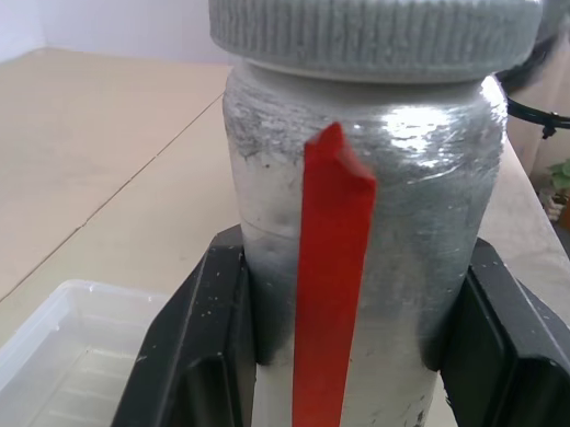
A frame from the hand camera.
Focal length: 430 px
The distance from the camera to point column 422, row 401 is 9 cm.
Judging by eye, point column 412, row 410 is 8 cm from the camera.
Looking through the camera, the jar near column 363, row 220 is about 6 cm away.
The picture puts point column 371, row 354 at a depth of 7 cm.
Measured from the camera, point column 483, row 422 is 7 cm away.
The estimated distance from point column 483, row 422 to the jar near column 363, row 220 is 4 cm.
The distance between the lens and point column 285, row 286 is 7 cm.
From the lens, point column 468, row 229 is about 6 cm away.
